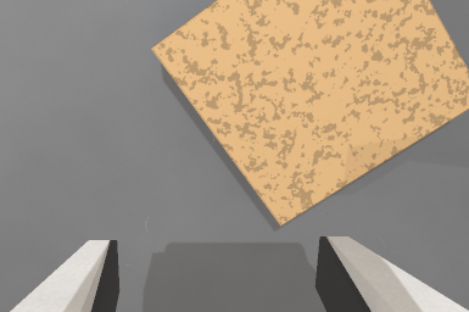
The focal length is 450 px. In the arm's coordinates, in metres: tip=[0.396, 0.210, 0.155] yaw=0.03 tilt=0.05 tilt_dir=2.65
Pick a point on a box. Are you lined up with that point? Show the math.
Box: pixel (320, 62)
Spot straight below the gripper: (210, 153)
Gap right in the image ~ 0.038 m
Gap up in the image ~ 0.045 m
Image right, in the arm's axes = (cos(yaw), sin(yaw)) = (cos(0.03), sin(0.03)) = (1.000, 0.030)
Image up, in the arm's axes = (-sin(yaw), cos(yaw)) = (-0.030, 1.000)
Move = gap right * image right + gap up * image up = 0.038 * (1.000, 0.030) + 0.045 * (-0.030, 1.000) = (0.037, 0.046) m
Target = tip + move = (0.396, 0.210) + (0.037, 0.046) = (0.433, 0.256) m
Length of the move = sqrt(0.037**2 + 0.046**2) = 0.059 m
Lined up (within 0.02 m)? 0.059 >= 0.02, so no
